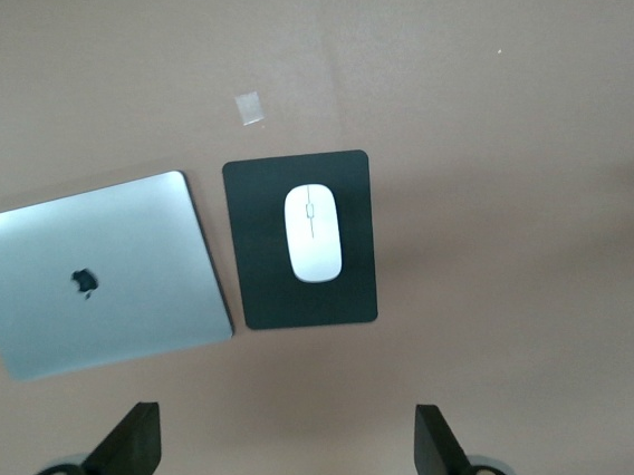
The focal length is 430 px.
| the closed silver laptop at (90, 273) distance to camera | 51 centimeters |
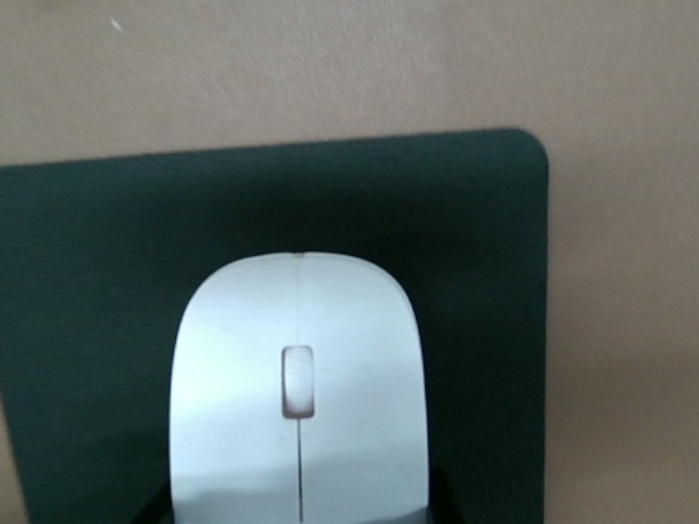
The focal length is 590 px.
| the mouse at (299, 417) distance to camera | 12 centimeters |
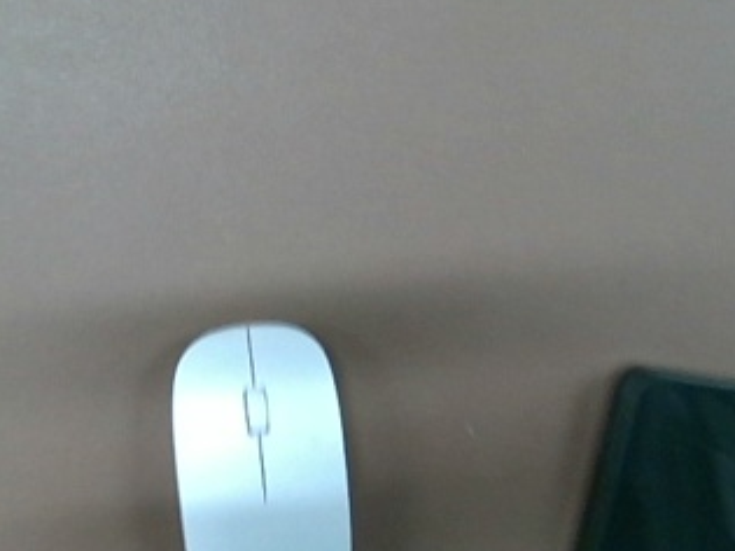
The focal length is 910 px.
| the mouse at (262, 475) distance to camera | 30 centimeters |
